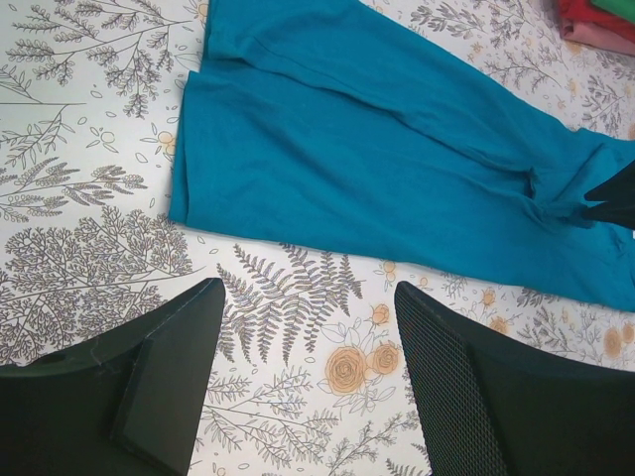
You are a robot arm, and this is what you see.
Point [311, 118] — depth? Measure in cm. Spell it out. thirty-three centimetres
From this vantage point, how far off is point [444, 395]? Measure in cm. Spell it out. nine centimetres
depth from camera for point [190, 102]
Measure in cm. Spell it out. twenty-eight centimetres
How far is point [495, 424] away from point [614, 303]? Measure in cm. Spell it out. fifty-six centimetres
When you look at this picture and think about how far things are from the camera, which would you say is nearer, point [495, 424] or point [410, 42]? point [495, 424]
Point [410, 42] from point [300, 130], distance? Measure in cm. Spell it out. sixteen centimetres
